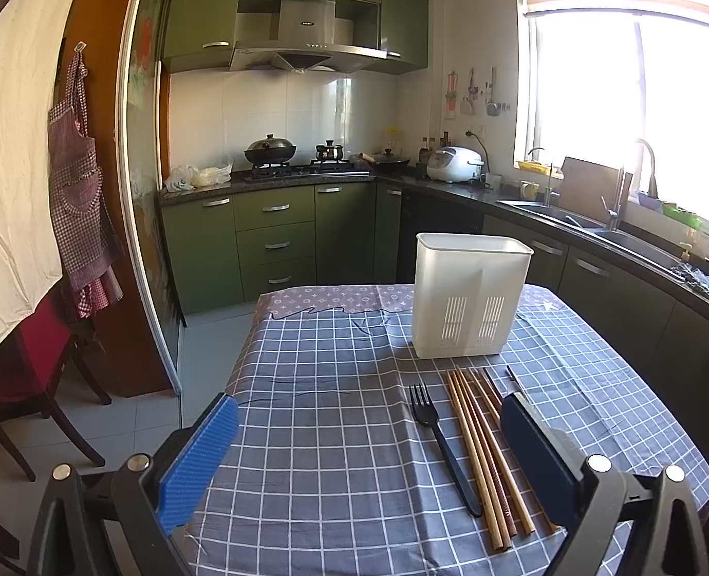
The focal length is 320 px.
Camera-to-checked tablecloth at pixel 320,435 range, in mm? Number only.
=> 297
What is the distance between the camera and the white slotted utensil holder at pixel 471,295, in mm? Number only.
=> 367
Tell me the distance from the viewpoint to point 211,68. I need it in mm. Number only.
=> 1587
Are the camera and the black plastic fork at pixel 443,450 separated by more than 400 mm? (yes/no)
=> no
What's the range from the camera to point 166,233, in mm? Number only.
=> 1476
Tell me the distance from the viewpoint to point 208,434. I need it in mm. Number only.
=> 85
